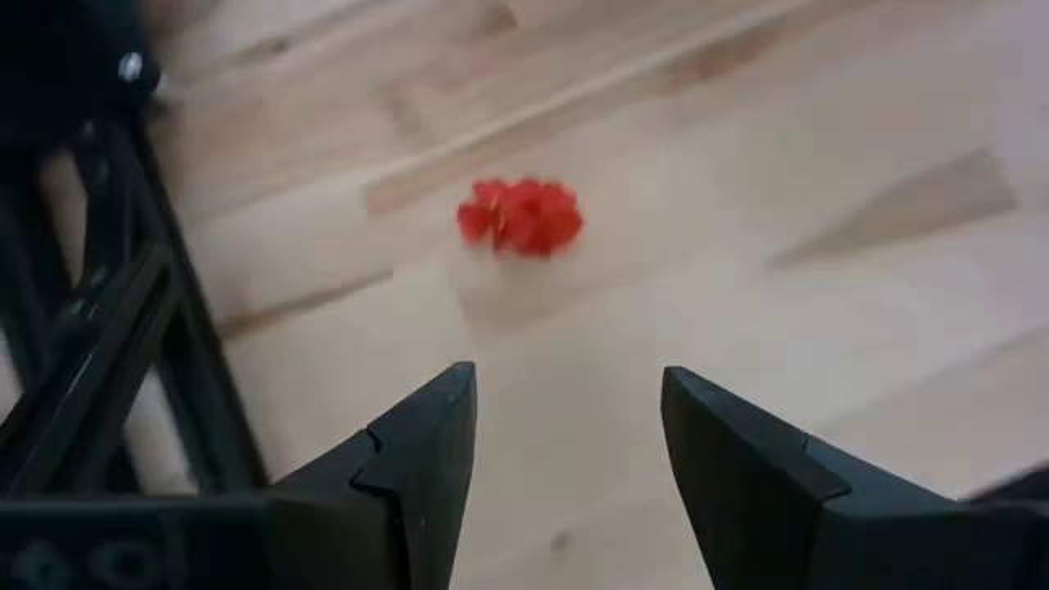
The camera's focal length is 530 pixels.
The real width of the red bloom is roughly 34 mm.
The depth at the red bloom is 229 mm.
Taking its longest dimension, the red bloom measures about 56 mm.
